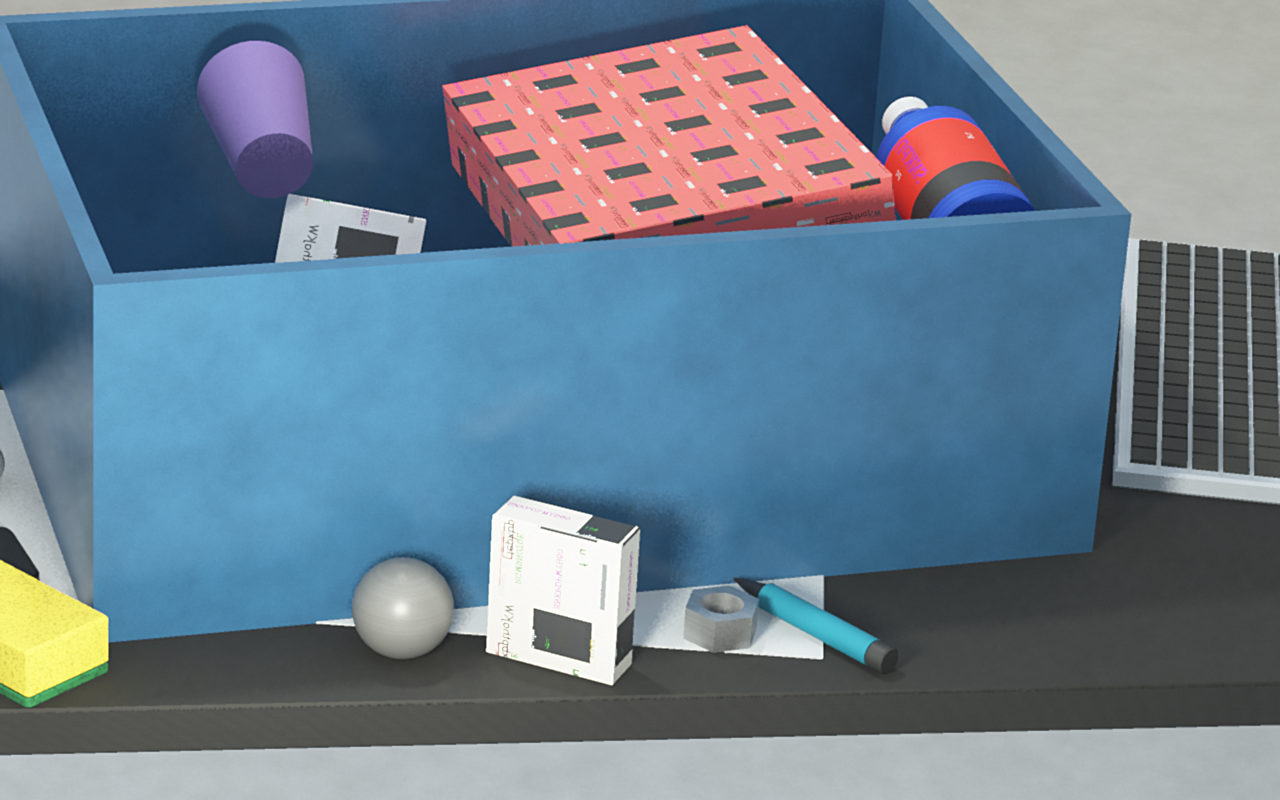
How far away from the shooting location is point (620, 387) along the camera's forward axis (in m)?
2.410

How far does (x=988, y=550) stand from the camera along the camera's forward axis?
2.531m

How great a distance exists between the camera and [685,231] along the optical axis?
96.32 inches

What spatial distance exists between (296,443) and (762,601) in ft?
0.948

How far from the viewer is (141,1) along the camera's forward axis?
5378 millimetres

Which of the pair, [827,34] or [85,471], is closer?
[85,471]

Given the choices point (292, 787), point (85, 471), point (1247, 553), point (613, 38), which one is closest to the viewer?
point (85, 471)

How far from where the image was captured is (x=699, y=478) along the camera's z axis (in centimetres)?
245.2

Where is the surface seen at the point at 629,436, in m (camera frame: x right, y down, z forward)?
(-0.006, 0.021, 2.426)

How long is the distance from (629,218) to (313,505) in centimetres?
24.8

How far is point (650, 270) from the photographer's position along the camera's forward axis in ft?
7.817

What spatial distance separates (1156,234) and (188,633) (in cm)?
265.6

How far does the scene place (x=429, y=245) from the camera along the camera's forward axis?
2774 mm

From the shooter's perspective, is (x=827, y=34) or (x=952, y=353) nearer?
(x=952, y=353)

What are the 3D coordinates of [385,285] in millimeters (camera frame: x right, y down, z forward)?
(-139, -63, 2340)

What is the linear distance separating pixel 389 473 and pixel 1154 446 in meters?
0.524

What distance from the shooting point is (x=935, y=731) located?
2.405m
